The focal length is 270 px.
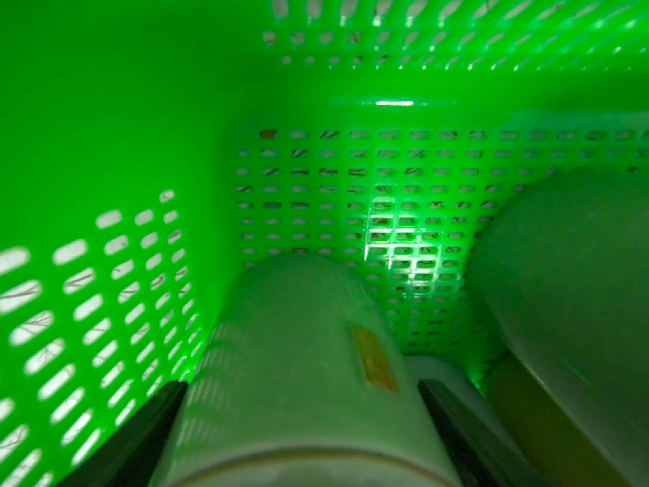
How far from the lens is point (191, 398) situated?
0.068m

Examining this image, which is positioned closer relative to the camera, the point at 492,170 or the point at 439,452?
the point at 439,452

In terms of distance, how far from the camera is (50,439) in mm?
63

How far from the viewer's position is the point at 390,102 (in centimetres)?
9.7

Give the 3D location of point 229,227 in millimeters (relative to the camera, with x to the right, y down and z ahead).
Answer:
(-41, -6, 114)

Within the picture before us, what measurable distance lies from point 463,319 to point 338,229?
77 mm

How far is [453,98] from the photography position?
0.097 m

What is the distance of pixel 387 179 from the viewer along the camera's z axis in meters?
0.108

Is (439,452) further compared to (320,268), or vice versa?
(320,268)

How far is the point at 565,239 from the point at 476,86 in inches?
2.15

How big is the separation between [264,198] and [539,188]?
0.348 ft

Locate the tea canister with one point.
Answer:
[290,336]

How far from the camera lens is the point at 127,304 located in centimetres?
8.4

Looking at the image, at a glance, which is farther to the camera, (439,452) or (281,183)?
(281,183)

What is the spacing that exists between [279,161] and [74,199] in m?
0.062

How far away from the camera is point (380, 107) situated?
0.098 metres

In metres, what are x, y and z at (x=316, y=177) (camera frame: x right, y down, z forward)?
(-0.003, -0.024, 0.107)

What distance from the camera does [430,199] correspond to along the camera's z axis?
112mm
